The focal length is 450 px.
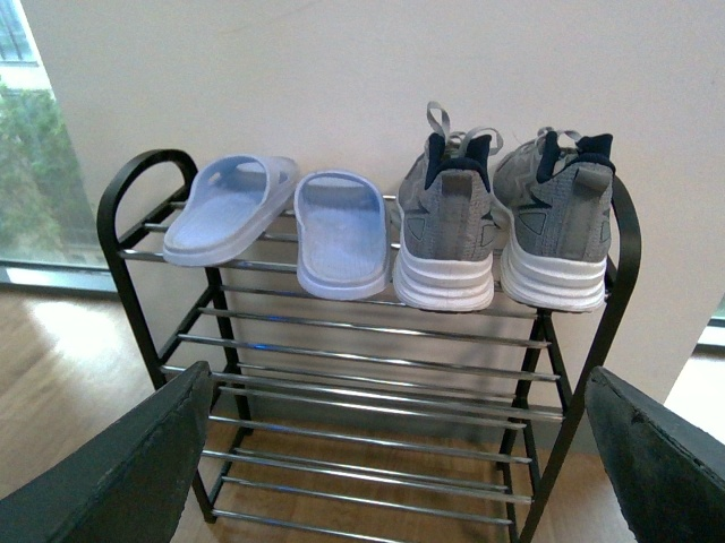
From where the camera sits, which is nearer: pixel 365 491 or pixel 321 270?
pixel 321 270

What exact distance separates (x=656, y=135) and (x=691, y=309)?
0.829 ft

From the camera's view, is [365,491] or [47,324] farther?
[47,324]

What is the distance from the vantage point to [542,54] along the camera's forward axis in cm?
46.7

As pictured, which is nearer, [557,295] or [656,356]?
[557,295]

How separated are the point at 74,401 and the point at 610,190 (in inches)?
44.49

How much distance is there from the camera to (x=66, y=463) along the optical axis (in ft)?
0.22

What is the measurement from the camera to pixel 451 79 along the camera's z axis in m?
0.49

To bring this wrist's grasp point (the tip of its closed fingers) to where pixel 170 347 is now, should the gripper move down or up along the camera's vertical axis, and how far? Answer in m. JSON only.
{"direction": "down", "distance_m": 0.064}

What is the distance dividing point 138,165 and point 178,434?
40.8cm

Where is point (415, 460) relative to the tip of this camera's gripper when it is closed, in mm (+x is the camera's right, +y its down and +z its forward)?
(89, 318, 730)

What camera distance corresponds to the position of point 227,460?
80.1cm

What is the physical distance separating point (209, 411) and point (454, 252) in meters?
0.27

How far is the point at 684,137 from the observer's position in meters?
0.49

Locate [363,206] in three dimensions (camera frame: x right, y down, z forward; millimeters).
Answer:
(0, -74, 472)

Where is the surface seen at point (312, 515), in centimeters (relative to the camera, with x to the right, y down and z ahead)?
(-8.5, 39.9, 74.8)

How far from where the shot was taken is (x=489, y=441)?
2.800 feet

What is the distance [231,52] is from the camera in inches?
19.91

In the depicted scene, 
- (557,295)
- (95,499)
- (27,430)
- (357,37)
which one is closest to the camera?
(95,499)

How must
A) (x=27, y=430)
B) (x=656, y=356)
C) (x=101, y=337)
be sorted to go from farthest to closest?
(x=101, y=337) > (x=27, y=430) > (x=656, y=356)

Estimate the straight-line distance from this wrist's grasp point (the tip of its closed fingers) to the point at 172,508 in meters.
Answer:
0.05

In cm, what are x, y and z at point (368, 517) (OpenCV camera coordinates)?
(1.0, 40.0, 74.5)

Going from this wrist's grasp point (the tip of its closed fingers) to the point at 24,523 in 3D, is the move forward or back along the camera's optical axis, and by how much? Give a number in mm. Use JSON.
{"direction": "back", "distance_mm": 43}

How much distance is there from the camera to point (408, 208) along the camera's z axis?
365mm

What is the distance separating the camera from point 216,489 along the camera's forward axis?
77.2cm

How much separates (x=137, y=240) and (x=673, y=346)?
709 mm

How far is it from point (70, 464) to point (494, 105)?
0.52 m
